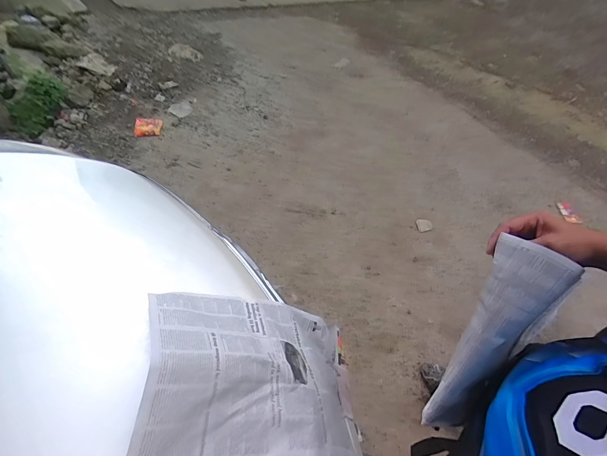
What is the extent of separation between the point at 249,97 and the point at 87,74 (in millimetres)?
1026

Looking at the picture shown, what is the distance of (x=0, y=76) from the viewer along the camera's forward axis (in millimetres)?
1637

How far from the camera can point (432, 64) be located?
236.2 cm

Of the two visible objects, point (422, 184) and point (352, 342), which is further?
point (422, 184)

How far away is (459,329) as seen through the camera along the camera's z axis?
4.449 feet

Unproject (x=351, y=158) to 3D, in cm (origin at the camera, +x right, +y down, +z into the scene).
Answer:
(31.2, -45.5, 193.2)

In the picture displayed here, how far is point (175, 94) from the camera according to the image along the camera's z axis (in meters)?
2.01

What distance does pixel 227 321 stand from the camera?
0.58 meters

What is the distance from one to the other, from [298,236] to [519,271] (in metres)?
1.24

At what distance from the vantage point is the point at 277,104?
2.10m

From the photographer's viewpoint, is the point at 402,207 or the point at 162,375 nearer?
the point at 162,375

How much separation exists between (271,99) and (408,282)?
5.060 feet

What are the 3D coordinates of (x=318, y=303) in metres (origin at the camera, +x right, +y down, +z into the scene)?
(0.072, 0.349, 1.374)

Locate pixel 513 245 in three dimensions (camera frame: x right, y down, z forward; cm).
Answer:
(29.1, 2.5, 40.9)

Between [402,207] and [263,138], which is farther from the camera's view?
[263,138]

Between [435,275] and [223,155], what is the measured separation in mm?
1386

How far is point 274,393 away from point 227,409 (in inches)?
3.37

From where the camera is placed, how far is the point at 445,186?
1.87 metres

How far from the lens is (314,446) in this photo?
0.50 metres

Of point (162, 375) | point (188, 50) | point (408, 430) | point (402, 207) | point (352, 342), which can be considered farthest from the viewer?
point (188, 50)

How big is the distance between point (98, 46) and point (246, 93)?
1059mm

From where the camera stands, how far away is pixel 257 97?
6.994 ft

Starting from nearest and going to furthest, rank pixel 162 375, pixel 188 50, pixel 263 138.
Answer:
1. pixel 162 375
2. pixel 263 138
3. pixel 188 50
